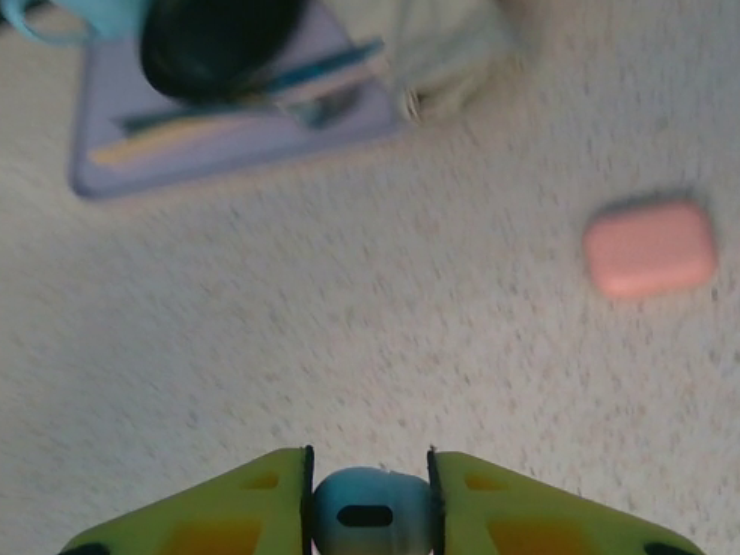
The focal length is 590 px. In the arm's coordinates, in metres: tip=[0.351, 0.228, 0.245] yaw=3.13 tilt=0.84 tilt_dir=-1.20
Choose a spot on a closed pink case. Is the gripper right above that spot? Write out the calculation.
Closed pink case: at (650, 247)
Where the gripper would land: (373, 483)
Gap right in the image ≈ 0.061 m
Gap up in the image ≈ 0.097 m
Image right, in the arm's axes = (cos(yaw), sin(yaw)) = (cos(3.13), sin(3.13)) = (-1.000, 0.012)
Image up, in the arm's axes = (-sin(yaw), cos(yaw)) = (-0.012, -1.000)
Move = gap right · image right + gap up · image up = 0.061 · (-1.000, 0.012) + 0.097 · (-0.012, -1.000) = (-0.062, -0.096) m
Target = tip + move = (0.351, 0.228) + (-0.062, -0.096) = (0.289, 0.132) m
Distance to move = √((-0.062)² + (-0.096)²) = 0.114 m
Lined up (within 0.02 m)? 0.114 ≥ 0.02, so no
